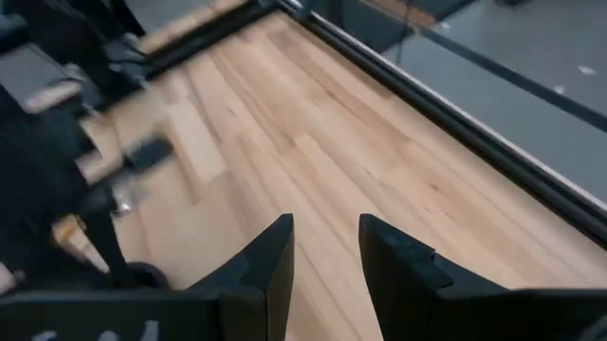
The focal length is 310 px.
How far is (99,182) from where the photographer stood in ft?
0.756

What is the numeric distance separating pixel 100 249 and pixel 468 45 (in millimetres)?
1923

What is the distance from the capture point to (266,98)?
495mm

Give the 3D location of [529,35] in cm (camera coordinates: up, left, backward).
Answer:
(71.7, -120.4, -160.2)

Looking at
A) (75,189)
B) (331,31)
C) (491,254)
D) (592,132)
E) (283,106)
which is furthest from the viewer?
(592,132)

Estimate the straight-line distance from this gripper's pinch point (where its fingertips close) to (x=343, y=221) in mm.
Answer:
246

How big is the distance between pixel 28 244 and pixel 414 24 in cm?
208.8

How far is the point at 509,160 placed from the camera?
1.078 ft

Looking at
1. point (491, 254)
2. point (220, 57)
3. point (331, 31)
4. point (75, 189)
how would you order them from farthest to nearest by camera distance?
1. point (220, 57)
2. point (331, 31)
3. point (491, 254)
4. point (75, 189)

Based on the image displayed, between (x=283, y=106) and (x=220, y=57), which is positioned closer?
(x=283, y=106)

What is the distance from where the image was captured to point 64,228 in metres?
0.430

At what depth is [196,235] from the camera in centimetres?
38.1

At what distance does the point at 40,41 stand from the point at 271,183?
427 mm

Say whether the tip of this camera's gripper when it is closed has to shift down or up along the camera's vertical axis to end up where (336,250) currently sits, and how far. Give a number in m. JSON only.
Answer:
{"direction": "down", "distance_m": 0.066}

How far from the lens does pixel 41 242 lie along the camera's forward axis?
20.4 centimetres

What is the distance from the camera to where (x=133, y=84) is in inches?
22.79

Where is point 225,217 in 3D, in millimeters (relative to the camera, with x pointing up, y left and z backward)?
(-57, 94, -387)

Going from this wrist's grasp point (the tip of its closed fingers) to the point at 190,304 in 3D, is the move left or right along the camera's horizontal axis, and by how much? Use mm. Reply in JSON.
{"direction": "left", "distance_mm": 23}

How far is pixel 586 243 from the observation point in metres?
0.283

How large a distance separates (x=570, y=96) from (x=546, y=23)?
55.0 centimetres

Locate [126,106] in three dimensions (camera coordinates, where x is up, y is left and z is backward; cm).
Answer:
(12.2, 32.5, -57.2)

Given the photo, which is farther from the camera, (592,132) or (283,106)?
(592,132)

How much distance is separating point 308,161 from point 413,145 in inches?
5.28

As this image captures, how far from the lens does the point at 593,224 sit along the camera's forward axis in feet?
0.924

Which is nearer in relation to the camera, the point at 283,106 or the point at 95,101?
the point at 283,106

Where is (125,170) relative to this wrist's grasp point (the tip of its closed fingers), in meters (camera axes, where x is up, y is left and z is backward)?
(0.019, 0.145, -0.127)

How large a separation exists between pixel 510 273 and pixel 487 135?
0.151 meters
